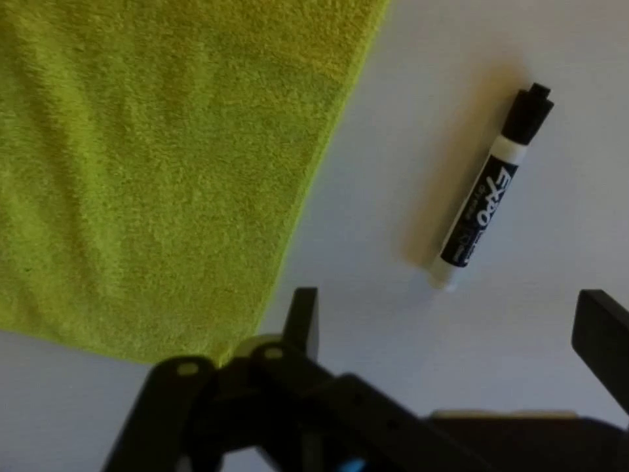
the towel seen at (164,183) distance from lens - 10.3 inches.
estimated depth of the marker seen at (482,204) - 9.9 inches.
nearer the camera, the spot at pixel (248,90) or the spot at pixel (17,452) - The spot at pixel (248,90).
